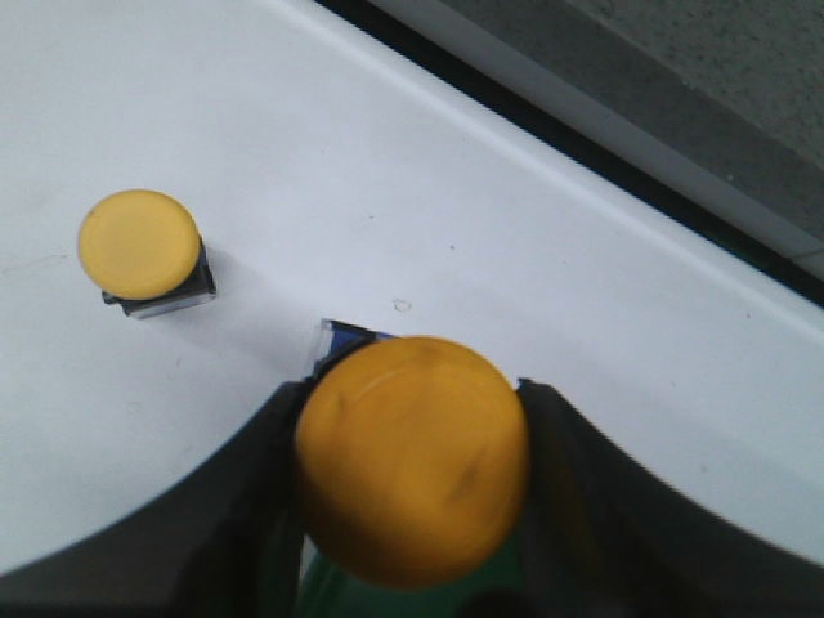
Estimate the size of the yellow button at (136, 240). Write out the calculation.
Real size ≈ 3.7 cm
Endpoints: (113, 194), (163, 293)
Size in the image = √((163 - 113)² + (293 - 194)²) = 111 px
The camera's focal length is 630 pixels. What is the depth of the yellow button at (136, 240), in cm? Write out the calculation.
Depth = focal length · real size / size in the image = 630 · 3.7 / 111 = 21.0 cm
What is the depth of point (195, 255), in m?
0.218
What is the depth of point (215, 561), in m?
0.068
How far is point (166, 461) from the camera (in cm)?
26.9
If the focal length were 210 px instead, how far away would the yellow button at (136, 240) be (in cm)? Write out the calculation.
Depth = focal length · real size / size in the image = 210 · 3.7 / 111 = 7.0 cm
